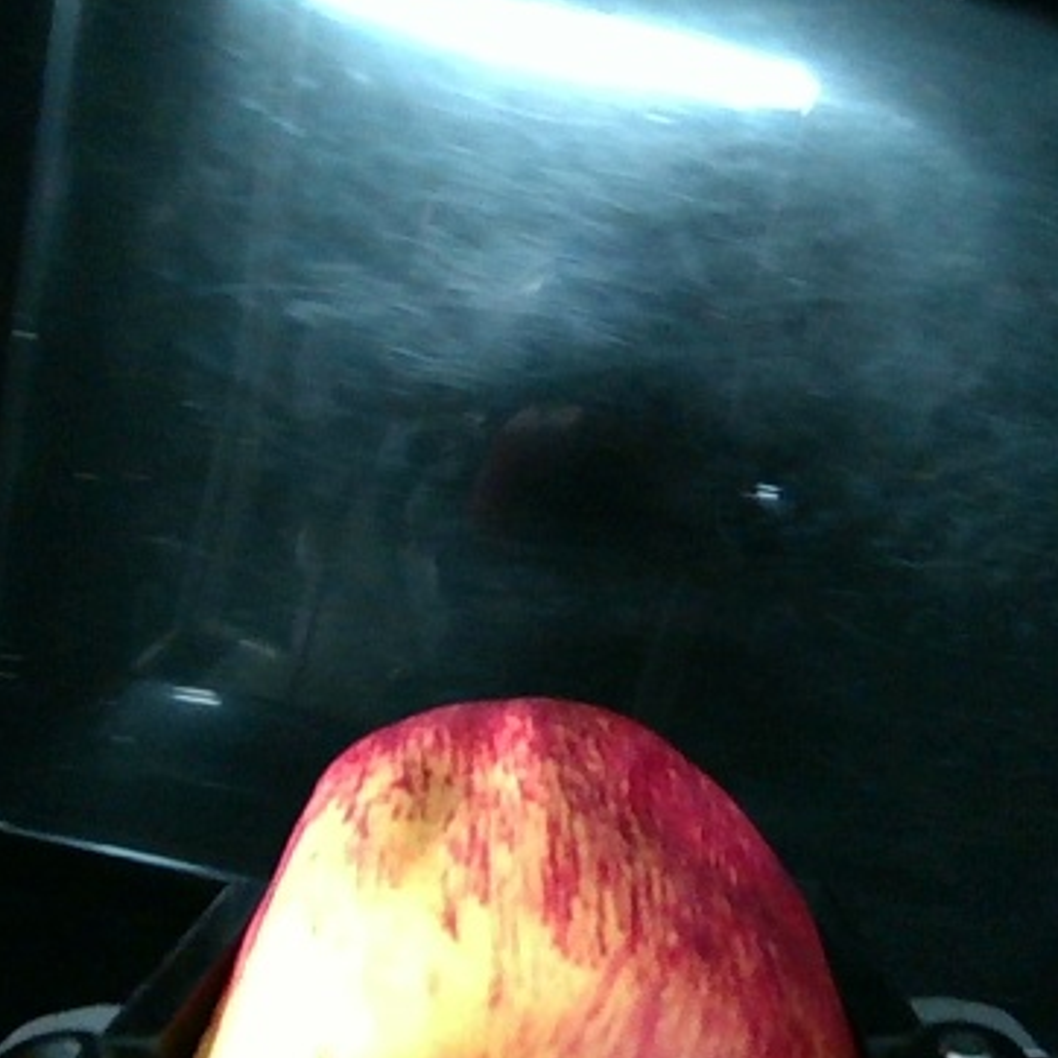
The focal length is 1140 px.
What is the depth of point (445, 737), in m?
0.125
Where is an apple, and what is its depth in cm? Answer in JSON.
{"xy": [533, 957], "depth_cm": 9.6}
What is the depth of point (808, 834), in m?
0.244
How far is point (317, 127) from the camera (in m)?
0.209
